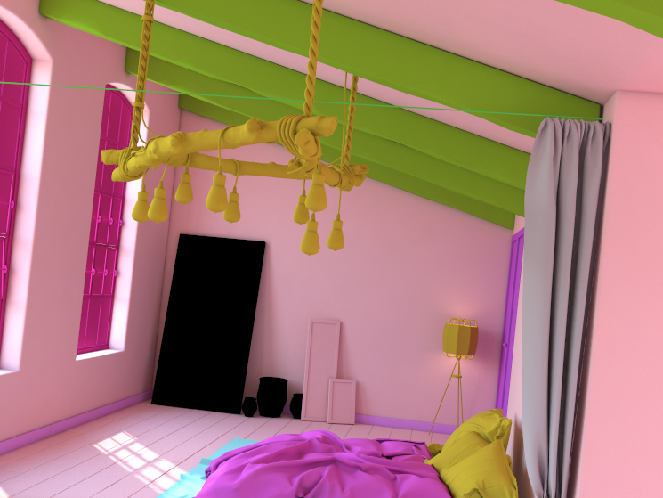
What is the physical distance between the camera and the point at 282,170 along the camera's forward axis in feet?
15.5

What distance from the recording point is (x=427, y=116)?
6.41m

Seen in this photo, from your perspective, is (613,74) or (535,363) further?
(535,363)

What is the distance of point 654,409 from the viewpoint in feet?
12.7

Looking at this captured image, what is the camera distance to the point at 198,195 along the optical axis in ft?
34.6

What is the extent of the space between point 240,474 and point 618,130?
3.71 m

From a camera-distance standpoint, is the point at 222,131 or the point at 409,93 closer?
the point at 222,131

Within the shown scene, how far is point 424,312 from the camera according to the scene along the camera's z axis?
1004 centimetres

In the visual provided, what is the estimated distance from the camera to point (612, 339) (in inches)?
154

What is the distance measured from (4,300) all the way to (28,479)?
1.73 metres

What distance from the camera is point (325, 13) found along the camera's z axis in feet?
15.0

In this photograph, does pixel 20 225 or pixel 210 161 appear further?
pixel 20 225

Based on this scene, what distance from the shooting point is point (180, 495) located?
623 centimetres

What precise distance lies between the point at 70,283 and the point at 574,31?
6002 mm

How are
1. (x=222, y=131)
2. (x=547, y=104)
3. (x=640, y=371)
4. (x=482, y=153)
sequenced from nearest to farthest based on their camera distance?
(x=222, y=131) < (x=640, y=371) < (x=547, y=104) < (x=482, y=153)

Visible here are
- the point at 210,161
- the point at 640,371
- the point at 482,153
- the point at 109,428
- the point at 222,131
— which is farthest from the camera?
the point at 109,428

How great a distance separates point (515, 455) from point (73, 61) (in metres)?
5.51

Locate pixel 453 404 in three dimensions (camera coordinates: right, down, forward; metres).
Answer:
(1.55, 1.97, 9.92)

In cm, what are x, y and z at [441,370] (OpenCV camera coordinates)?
(141, 154, 997)

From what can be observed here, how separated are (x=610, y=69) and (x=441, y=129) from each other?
8.94 feet

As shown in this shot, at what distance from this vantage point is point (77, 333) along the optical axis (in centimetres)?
826

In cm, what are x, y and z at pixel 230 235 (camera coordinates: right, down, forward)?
(-133, -17, 1045)

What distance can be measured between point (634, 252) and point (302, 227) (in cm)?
668
